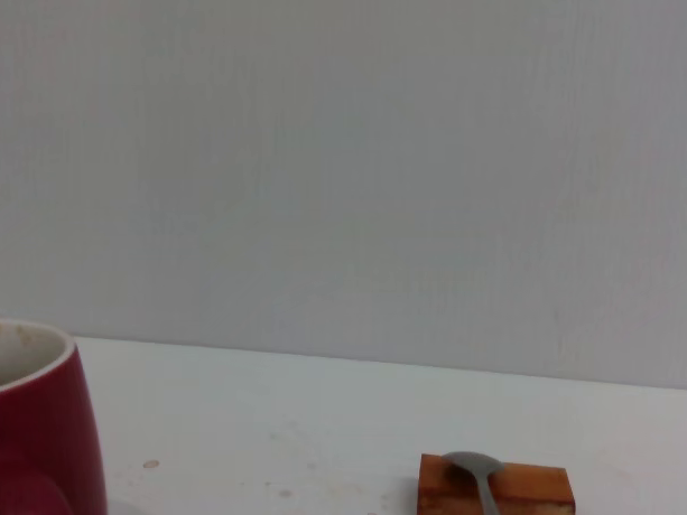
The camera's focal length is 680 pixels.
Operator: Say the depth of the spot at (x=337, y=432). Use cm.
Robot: 35.1 cm
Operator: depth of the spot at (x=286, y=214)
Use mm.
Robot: 430 mm
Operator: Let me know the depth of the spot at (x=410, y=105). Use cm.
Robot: 39.7 cm
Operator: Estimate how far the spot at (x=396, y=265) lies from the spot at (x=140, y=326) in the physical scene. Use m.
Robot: 0.186 m
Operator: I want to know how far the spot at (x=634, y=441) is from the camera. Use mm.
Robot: 350 mm
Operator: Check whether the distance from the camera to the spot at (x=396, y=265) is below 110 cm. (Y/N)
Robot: Y
